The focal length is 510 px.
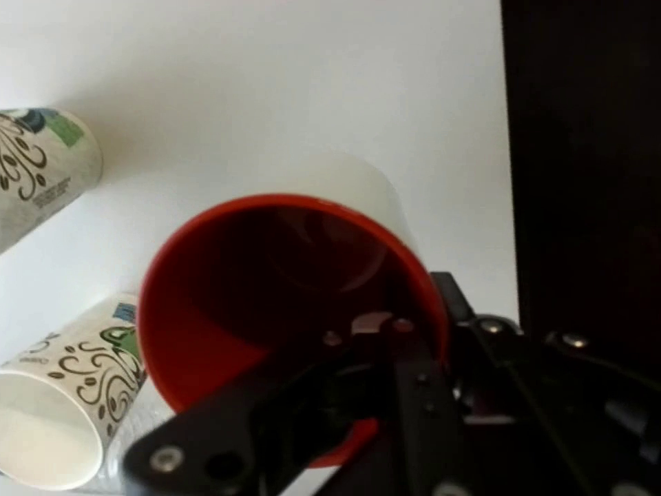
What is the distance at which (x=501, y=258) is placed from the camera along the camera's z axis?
0.320 meters

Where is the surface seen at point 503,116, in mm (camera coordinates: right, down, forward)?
(97, -74, 286)

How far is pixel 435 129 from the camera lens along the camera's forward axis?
294 mm

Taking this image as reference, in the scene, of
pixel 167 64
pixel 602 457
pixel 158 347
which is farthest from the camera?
pixel 167 64

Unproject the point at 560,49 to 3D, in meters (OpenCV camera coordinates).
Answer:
(0.465, -0.400, 1.029)

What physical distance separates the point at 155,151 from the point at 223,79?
0.218ft

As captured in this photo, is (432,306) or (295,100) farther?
(295,100)

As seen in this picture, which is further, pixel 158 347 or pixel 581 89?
pixel 581 89

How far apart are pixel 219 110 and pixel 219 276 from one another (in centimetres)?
15.3

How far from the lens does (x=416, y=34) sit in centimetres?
27.5

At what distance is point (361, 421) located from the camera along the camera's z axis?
131 mm

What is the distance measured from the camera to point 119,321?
329 mm

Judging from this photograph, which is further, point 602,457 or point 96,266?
point 96,266

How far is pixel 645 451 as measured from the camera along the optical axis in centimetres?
10.2

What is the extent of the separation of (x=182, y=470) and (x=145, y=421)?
0.356 meters

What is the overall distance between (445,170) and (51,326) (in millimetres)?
318

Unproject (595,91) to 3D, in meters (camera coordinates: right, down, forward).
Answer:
(0.546, -0.323, 1.049)

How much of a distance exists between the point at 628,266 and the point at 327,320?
3.826ft

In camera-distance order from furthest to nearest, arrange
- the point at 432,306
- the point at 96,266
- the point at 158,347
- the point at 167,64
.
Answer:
the point at 96,266
the point at 167,64
the point at 158,347
the point at 432,306

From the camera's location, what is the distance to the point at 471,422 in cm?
9.6

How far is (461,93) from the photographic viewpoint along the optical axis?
0.284m

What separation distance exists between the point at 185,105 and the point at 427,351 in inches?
9.86

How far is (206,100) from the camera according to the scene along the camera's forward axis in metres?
0.306
